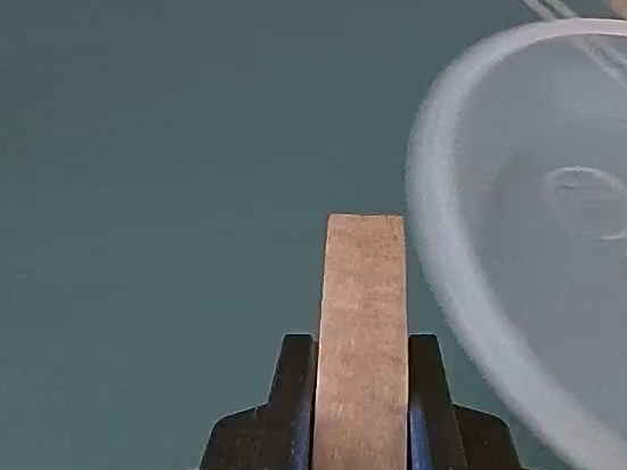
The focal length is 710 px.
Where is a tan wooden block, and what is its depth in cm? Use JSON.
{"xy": [358, 375], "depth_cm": 10.2}
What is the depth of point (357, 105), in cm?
28.0
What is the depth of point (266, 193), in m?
0.24
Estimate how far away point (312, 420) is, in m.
0.10
